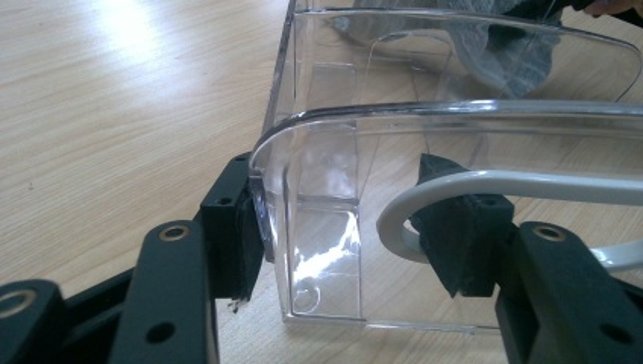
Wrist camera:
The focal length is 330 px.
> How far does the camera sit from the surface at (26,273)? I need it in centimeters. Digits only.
18.0
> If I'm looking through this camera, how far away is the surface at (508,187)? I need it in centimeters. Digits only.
8.1
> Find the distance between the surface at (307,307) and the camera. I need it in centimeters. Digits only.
18.0
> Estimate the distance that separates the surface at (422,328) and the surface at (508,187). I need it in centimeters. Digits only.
12.3
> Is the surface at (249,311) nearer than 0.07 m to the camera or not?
no
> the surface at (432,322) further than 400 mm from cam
no
